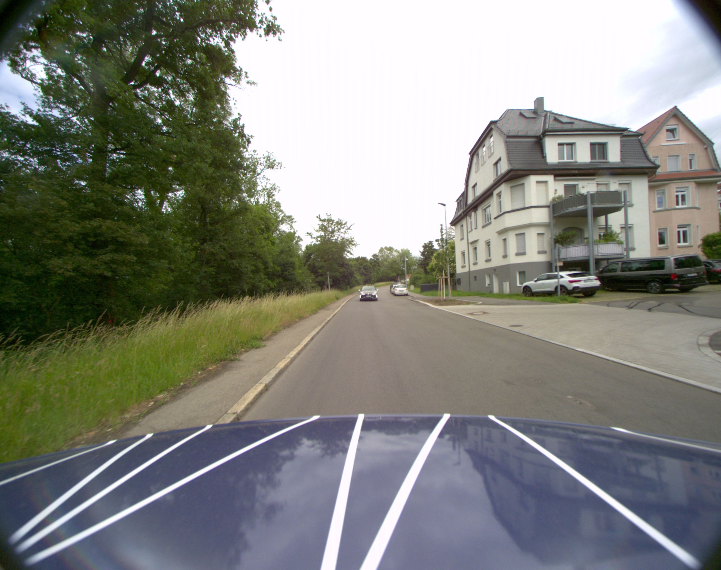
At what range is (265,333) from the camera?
7.73 m

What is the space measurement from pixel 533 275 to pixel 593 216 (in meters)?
4.95

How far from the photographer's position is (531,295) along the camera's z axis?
17.0 meters

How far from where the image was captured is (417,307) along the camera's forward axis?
56.9 feet

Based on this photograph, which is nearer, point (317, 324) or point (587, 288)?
point (317, 324)

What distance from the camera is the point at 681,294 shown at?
1289cm

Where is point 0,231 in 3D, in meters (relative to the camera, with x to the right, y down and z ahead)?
(-9.81, -1.52, 6.87)

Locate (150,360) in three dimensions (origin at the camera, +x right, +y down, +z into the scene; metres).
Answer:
(-3.43, 1.17, 4.11)

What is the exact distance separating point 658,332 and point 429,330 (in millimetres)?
5986

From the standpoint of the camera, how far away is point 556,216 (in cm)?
1808

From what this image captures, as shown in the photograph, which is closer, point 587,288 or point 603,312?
point 603,312

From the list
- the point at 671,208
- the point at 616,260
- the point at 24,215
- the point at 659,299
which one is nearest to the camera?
the point at 24,215

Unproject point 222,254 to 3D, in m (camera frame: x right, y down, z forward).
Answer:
(-9.58, -2.31, 17.42)

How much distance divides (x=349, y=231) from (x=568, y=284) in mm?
31248

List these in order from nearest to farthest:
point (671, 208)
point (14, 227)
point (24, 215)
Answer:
point (24, 215), point (14, 227), point (671, 208)

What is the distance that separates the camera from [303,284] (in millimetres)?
36840

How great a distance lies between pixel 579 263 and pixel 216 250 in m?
25.9

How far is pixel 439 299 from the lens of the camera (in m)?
21.5

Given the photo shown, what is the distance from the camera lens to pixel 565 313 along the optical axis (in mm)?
10396

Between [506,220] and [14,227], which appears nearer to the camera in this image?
[14,227]

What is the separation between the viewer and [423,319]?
11.7m

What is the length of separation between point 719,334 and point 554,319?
3.51 metres

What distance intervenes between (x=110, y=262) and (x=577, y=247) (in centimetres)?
2416
